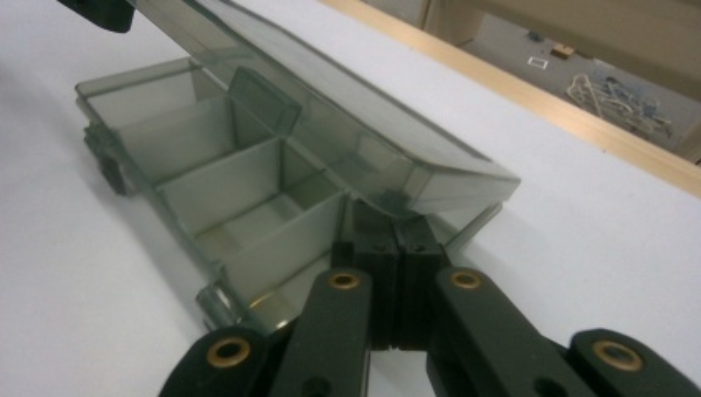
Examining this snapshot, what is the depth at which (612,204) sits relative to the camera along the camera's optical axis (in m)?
0.242

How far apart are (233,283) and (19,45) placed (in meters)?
0.299

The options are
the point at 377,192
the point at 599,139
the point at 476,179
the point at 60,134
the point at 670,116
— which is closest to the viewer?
the point at 377,192

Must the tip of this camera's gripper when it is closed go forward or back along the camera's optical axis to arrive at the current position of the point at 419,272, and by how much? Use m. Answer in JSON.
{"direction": "back", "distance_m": 0.034}

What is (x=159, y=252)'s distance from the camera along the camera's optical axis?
0.176m

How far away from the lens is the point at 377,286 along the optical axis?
8.0 centimetres

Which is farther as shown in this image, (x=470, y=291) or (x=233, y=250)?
(x=233, y=250)

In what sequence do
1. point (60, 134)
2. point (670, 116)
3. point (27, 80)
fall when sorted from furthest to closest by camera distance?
point (670, 116), point (27, 80), point (60, 134)

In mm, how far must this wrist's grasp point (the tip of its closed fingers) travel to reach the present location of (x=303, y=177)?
90

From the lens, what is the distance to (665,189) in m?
0.258

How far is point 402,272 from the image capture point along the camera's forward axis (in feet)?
0.263

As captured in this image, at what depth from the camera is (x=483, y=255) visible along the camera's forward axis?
20.0cm

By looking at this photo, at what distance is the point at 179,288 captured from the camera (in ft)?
0.540

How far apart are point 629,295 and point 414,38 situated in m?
0.354

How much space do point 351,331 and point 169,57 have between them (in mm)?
317

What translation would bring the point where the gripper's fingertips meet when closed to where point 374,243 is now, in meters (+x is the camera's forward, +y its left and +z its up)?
(-0.030, 0.003, -0.002)

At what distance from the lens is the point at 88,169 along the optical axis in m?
0.206

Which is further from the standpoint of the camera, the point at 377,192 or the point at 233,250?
the point at 233,250

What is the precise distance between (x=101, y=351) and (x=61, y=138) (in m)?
0.148

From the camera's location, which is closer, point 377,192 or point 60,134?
point 377,192

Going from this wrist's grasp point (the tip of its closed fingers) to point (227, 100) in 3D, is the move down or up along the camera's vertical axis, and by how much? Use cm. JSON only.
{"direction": "up", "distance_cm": 6.4}

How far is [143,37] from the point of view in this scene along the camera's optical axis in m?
0.314

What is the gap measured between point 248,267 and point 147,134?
9.6 cm

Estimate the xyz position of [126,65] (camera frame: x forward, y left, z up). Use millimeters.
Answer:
(283, 177, 107)

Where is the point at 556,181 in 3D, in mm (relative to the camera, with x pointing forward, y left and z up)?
(251, -146, 13)

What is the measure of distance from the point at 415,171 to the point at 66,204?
19.6 cm

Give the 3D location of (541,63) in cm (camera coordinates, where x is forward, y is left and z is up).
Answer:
(195.2, -105.4, 74.5)
